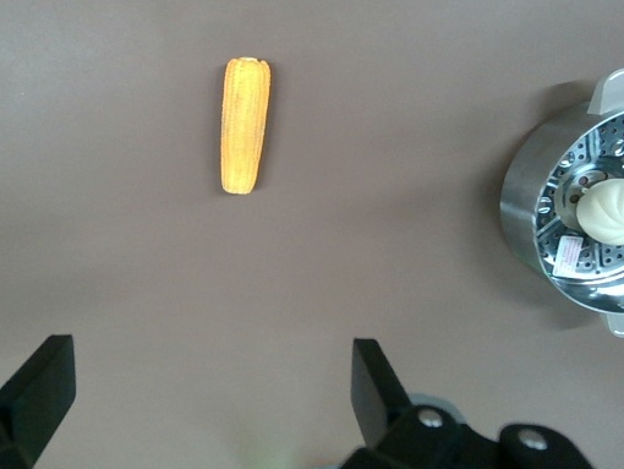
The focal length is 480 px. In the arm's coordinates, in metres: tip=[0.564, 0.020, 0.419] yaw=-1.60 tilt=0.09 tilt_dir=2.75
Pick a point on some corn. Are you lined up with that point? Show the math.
Corn: pixel (247, 76)
Where the gripper would land: (247, 161)
Offset right in the image ≈ 0.002 m
Offset up in the image ≈ 0.094 m
Image right, in the arm's axes = (cos(yaw), sin(yaw)) = (cos(-1.60), sin(-1.60)) = (-0.029, -1.000)
Image up, in the arm's axes = (-sin(yaw), cos(yaw)) = (1.000, -0.029)
Move = offset right × image right + offset up × image up = 0.002 × (-0.029, -1.000) + 0.094 × (1.000, -0.029) = (0.094, -0.005) m
Target = tip + move = (0.564, 0.020) + (0.094, -0.005) = (0.658, 0.015) m
Length of the move = √(0.094² + (-0.005)²) = 0.094 m
Lined up (within 0.02 m)? 0.094 ≥ 0.02, so no
